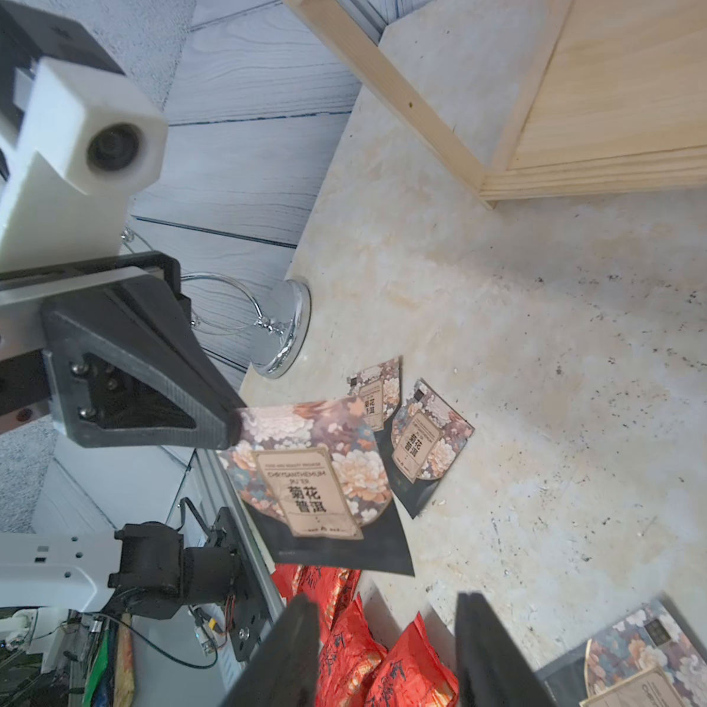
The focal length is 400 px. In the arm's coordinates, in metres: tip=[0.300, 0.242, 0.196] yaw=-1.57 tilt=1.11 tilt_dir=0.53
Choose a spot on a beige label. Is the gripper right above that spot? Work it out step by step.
Beige label: at (300, 477)
Spot straight below the gripper: (634, 584)
Offset right in the picture ≈ -0.049 m
Offset up in the picture ≈ 0.034 m
Picture right, in the arm's axes = (cos(yaw), sin(yaw)) = (cos(-1.57), sin(-1.57)) = (0.001, -1.000)
Picture up, in the arm's axes = (-sin(yaw), cos(yaw)) = (1.000, 0.001)
Move = offset right × picture right + offset up × picture up = -0.049 × (0.001, -1.000) + 0.034 × (1.000, 0.001) = (0.034, 0.049) m
Target = tip + move = (0.300, 0.242) + (0.034, 0.049) = (0.334, 0.291) m
Distance to move = √(0.034² + 0.049²) = 0.060 m
Lined up (within 0.02 m)? 0.060 ≥ 0.02, so no
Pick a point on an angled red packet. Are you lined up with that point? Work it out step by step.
Angled red packet: at (414, 681)
Spot straight below the gripper: (634, 584)
Offset right in the picture ≈ -0.143 m
Offset up in the picture ≈ -0.059 m
Picture right, in the arm's axes = (cos(yaw), sin(yaw)) = (cos(-1.57), sin(-1.57)) = (0.001, -1.000)
Picture up, in the arm's axes = (-sin(yaw), cos(yaw)) = (1.000, 0.001)
Move = offset right × picture right + offset up × picture up = -0.143 × (0.001, -1.000) + (-0.059) × (1.000, 0.001) = (-0.059, 0.143) m
Target = tip + move = (0.300, 0.242) + (-0.059, 0.143) = (0.241, 0.385) m
Distance to move = √((-0.059)² + 0.143²) = 0.155 m
Lined up (within 0.02 m)? 0.155 ≥ 0.02, so no
